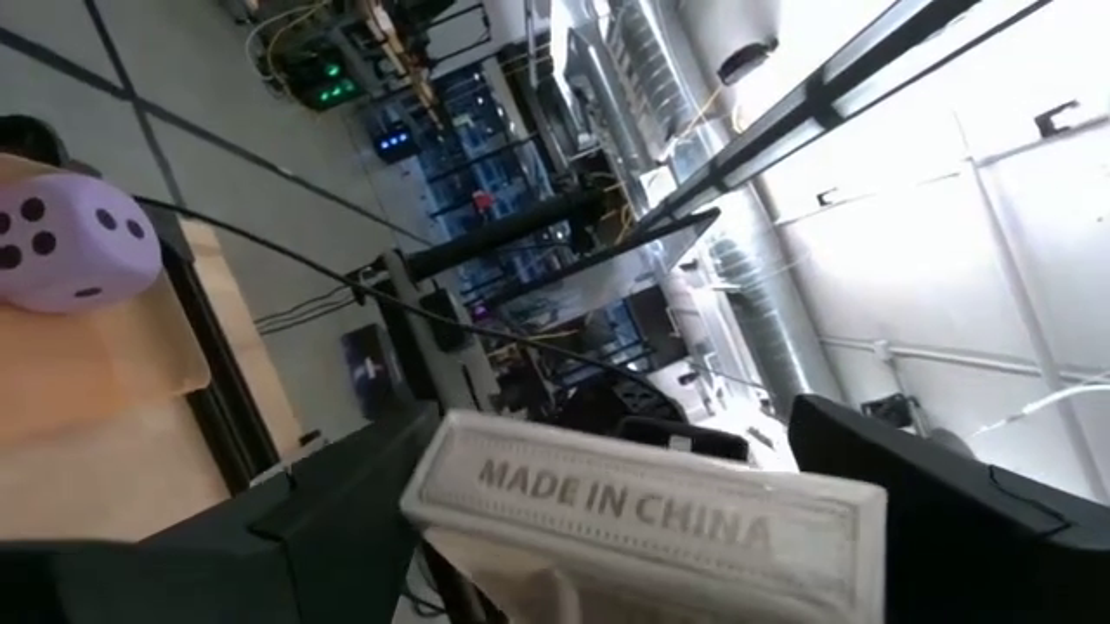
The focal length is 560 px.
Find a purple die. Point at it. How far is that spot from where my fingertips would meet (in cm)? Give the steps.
Where the fingertips would meet: pixel (611, 416), depth ~ 11.0 cm
Purple die: pixel (78, 240), depth ~ 38.8 cm
Ahead = object depth - fingertip depth = 38.8 - 11.0 = 27.8 cm
Right of the fingertips ~ -34.6 cm
Down from the fingertips ~ -7.3 cm
Straight-line distance = sqrt(ahead**2 + right**2 + down**2) = sqrt(27.8**2 + (-34.6)**2 + (-7.3)**2) = 45.0 cm
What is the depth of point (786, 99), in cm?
212.1
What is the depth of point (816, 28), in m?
2.94
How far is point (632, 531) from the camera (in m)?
0.07
